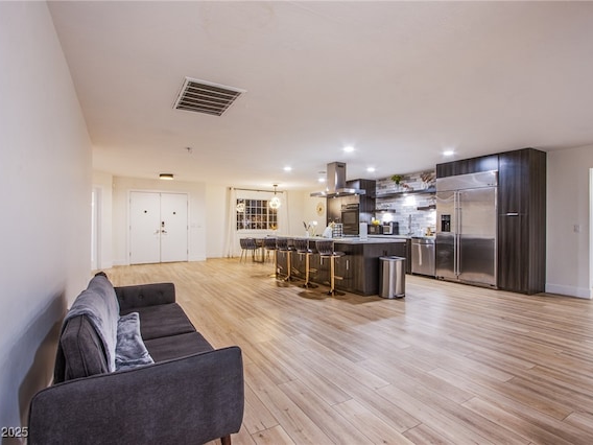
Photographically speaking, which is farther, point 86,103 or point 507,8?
point 86,103

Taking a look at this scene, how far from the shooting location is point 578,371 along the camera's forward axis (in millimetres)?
2504

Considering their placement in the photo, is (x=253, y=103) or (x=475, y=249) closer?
(x=253, y=103)

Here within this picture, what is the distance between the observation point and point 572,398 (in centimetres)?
211

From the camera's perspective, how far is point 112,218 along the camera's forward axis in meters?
8.93

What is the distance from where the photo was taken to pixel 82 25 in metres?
2.11

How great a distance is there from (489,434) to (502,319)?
267 cm

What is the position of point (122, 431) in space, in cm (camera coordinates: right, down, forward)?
(-68, 82, 120)

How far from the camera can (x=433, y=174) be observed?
7398mm

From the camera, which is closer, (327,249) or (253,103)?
(253,103)

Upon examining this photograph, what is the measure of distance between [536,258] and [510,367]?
12.7 feet

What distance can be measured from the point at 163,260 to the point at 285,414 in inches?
348

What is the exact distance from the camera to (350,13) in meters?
1.92

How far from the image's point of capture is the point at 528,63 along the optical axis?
98.2 inches

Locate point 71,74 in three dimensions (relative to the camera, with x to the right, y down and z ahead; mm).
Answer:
(-2064, -1358, 2810)

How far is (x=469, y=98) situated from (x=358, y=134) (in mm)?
1597

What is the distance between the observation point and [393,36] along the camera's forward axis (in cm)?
214

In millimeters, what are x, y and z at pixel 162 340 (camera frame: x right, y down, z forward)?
(-967, 850, 2194)

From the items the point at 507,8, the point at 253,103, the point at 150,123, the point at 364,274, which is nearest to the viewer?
the point at 507,8

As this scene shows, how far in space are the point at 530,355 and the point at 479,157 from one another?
4.34 m

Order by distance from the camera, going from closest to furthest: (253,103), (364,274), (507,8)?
(507,8), (253,103), (364,274)

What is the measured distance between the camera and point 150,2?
6.11 feet

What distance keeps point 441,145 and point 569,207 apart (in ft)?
8.61
